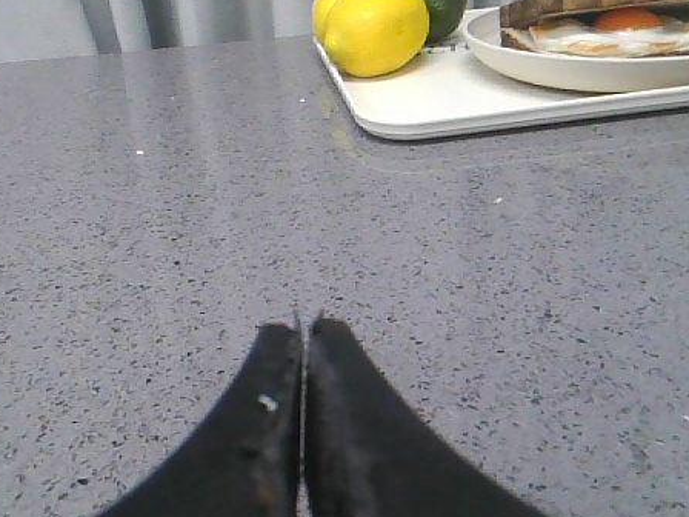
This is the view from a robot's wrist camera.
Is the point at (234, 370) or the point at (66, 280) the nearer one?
The point at (234, 370)
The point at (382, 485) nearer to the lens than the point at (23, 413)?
Yes
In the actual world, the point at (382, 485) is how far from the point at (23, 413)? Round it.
0.20 m
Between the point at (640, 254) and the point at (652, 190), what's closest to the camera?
The point at (640, 254)
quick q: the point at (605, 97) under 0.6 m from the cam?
Yes
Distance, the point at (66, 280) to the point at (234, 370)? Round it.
0.10 m
